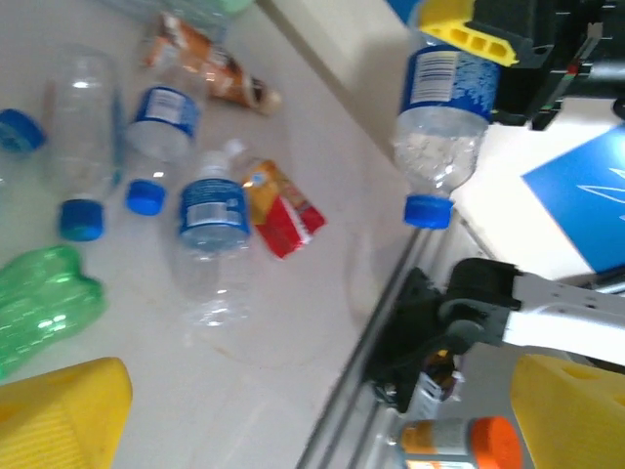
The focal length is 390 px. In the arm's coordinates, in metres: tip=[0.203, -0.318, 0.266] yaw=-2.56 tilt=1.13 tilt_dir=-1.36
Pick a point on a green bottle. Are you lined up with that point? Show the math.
Green bottle: at (49, 302)
Where the gripper would land if lowered vertically: (106, 438)
Gap right in the image ≈ -0.060 m
Gap up in the image ≈ 0.068 m
Image right, in the arm's axes = (cos(yaw), sin(yaw)) = (cos(-2.56), sin(-2.56)) = (-0.836, -0.549)
Image up, in the arm's axes = (-sin(yaw), cos(yaw)) = (0.549, -0.836)
Move = gap right · image right + gap up · image up = -0.060 · (-0.836, -0.549) + 0.068 · (0.549, -0.836) = (0.087, -0.024) m
New position = tip + move = (0.203, -0.318) + (0.087, -0.024) = (0.290, -0.342) m
Distance to move = √(0.087² + (-0.024)²) = 0.090 m
Lined up (within 0.02 m)? 0.090 ≥ 0.02, so no
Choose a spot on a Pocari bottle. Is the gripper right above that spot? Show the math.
Pocari bottle: at (450, 88)
Where the gripper would land if lowered vertically: (106, 438)
Gap right in the image ≈ 0.095 m
Gap up in the image ≈ 0.174 m
Image right, in the arm's axes = (cos(yaw), sin(yaw)) = (cos(-2.56), sin(-2.56)) = (-0.836, -0.549)
Image up, in the arm's axes = (-sin(yaw), cos(yaw)) = (0.549, -0.836)
Move = gap right · image right + gap up · image up = 0.095 · (-0.836, -0.549) + 0.174 · (0.549, -0.836) = (0.016, -0.198) m
New position = tip + move = (0.203, -0.318) + (0.016, -0.198) = (0.219, -0.516) m
Distance to move = √(0.016² + (-0.198)²) = 0.199 m
Lined up (within 0.02 m)? 0.199 ≥ 0.02, so no
